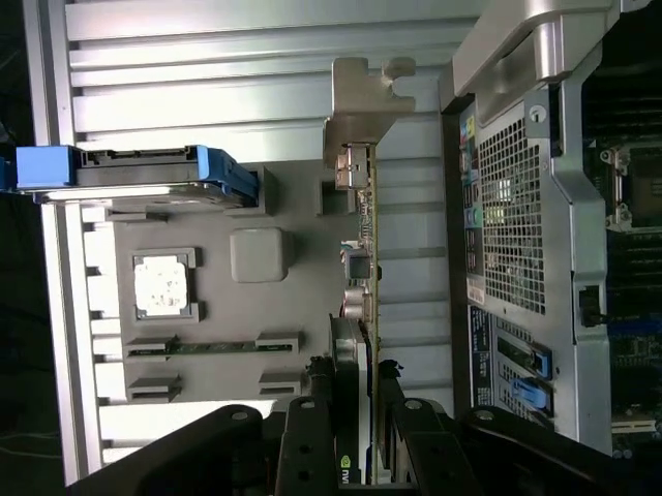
straight-line distance the surface at column 409, row 376 to the surface at column 335, row 53 (cm) ... 29.3
distance the surface at column 417, row 31 to the surface at column 148, row 329 (cm) ... 35.0
the surface at column 148, row 329 observed depth (cm) ... 35.6
